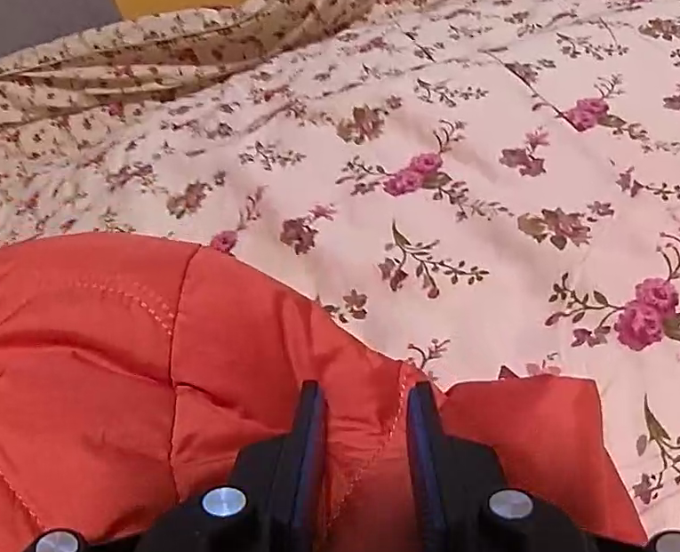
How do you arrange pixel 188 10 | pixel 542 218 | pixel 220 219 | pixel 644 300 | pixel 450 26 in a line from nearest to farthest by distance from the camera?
pixel 644 300
pixel 542 218
pixel 220 219
pixel 450 26
pixel 188 10

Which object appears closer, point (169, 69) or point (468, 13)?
point (468, 13)

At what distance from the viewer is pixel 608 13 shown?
0.285 meters

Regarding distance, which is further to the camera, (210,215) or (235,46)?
(235,46)

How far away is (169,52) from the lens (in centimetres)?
74.3

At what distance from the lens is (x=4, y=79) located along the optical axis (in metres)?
0.755

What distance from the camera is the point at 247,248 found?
24.0cm

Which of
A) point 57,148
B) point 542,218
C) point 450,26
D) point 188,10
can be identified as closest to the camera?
point 542,218

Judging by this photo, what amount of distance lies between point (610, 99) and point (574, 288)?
0.394 ft

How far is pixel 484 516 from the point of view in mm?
75

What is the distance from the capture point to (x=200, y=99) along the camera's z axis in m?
0.552

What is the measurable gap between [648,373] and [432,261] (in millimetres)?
87

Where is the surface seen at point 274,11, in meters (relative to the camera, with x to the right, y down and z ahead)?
(-0.094, -0.365, 0.691)

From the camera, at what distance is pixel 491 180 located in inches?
8.56

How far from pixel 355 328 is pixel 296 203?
3.09 inches

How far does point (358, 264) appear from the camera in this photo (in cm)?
21.0

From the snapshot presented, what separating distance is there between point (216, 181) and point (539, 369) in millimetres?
196

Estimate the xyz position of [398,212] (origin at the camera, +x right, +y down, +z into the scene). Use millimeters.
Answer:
(24, -26, 221)

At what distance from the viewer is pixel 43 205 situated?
486 millimetres

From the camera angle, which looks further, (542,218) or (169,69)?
(169,69)

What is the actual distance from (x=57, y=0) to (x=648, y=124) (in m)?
0.884

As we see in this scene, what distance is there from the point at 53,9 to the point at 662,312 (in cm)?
93.5

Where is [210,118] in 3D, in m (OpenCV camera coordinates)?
(-0.118, -0.142, 0.472)
